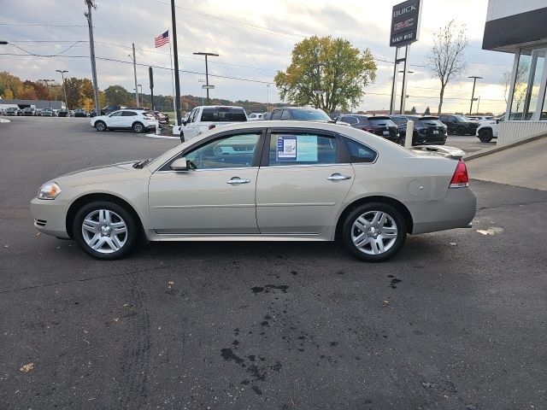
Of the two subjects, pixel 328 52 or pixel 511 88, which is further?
pixel 328 52

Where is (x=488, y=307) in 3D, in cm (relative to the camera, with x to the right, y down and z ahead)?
(188, 89, 352)

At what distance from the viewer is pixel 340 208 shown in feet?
14.3

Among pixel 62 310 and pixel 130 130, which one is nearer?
pixel 62 310

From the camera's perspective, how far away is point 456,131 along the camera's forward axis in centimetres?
3042

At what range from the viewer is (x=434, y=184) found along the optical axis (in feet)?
14.3

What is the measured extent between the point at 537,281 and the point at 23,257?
18.2 feet

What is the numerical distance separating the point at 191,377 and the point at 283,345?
700 millimetres

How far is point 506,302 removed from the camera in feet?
11.8

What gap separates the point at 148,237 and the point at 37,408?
7.62 ft

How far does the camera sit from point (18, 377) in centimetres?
255

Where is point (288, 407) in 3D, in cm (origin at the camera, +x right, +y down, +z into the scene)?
(9, 117, 233)

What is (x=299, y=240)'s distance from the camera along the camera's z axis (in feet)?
14.7

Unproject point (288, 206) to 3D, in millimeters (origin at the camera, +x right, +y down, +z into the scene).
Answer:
(160, 14, 4309)

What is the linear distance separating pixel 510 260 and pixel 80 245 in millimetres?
4891

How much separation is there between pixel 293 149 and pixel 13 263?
131 inches

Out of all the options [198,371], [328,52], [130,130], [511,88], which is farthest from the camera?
[328,52]

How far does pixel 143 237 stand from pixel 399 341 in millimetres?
3060

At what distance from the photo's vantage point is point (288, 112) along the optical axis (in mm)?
14141

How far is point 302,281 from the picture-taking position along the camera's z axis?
4.01 m

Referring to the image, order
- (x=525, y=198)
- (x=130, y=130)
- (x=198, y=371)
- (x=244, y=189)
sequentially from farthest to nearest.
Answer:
1. (x=130, y=130)
2. (x=525, y=198)
3. (x=244, y=189)
4. (x=198, y=371)

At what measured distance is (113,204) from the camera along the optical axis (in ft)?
14.4

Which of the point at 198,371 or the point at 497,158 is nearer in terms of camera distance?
the point at 198,371
